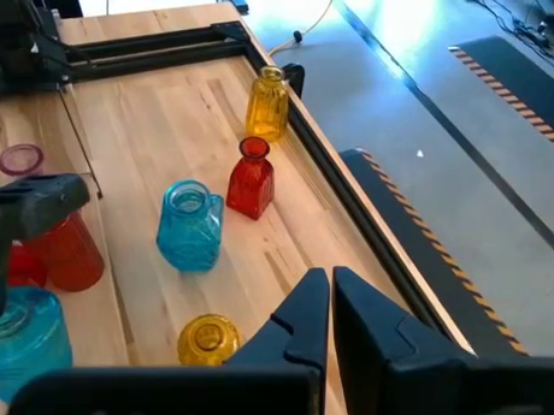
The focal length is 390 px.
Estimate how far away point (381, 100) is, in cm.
210.4
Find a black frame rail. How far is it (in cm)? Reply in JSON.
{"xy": [117, 58], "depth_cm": 67.4}
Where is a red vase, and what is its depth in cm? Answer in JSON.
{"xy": [251, 185], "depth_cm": 49.8}
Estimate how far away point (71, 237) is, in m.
0.352
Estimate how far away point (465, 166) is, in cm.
190.6
